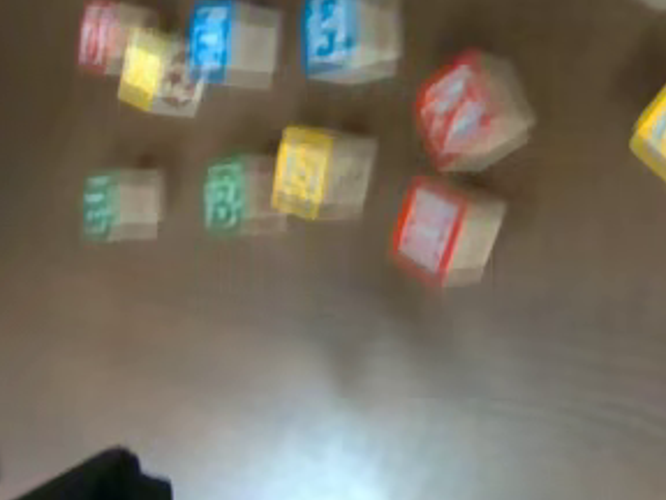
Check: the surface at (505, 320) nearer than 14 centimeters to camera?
nope
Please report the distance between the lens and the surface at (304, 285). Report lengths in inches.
Depth: 15.7 inches.
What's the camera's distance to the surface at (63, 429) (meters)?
The depth is 0.572 meters.
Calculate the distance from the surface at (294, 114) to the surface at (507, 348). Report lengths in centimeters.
Just about 16.6 centimeters.
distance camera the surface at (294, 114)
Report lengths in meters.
Around 0.395 meters.
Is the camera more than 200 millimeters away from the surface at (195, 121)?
yep
